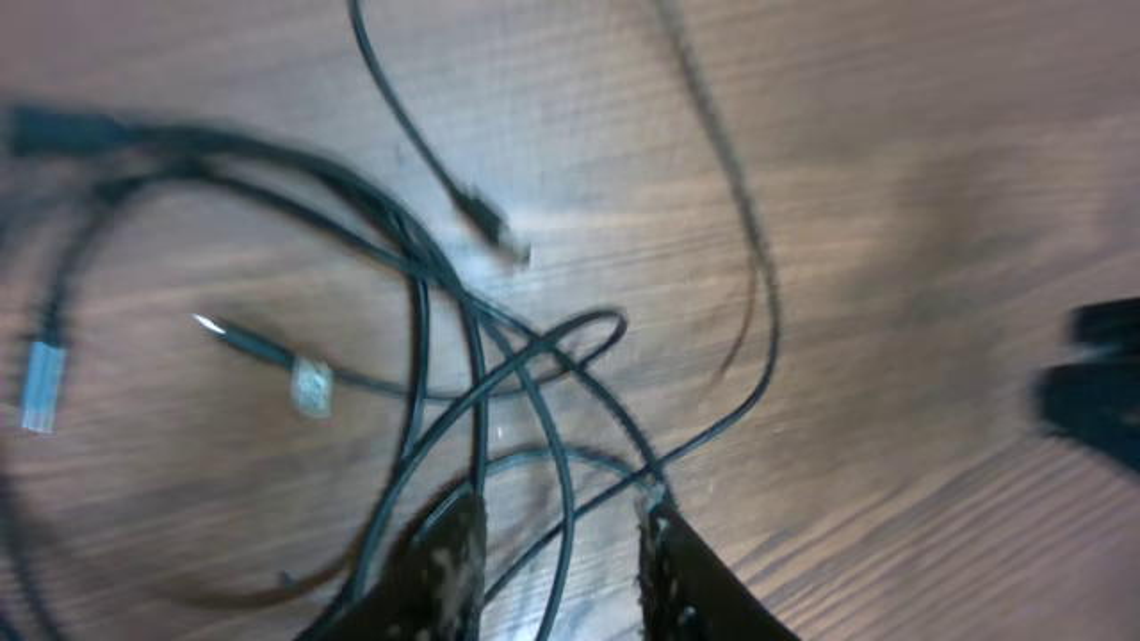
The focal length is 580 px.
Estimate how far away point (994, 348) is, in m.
0.304
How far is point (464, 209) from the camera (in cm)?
21.9
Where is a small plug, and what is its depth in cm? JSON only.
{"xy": [48, 355], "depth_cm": 17.9}
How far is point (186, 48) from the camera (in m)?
0.191
